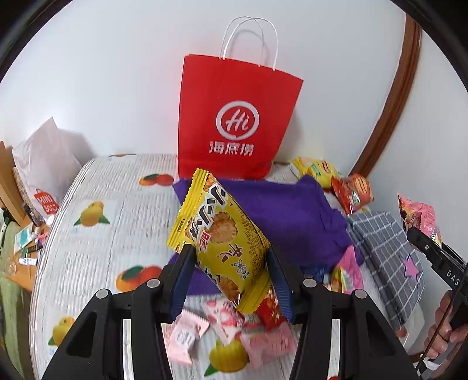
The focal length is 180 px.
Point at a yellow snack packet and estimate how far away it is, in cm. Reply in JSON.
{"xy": [231, 245], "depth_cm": 9.4}
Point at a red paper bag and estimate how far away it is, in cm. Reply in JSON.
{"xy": [236, 107], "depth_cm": 29.6}
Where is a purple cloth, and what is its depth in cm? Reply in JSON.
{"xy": [294, 217], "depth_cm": 37.8}
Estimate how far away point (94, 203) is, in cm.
29.7
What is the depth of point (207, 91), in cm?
26.6
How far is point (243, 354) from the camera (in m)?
0.18
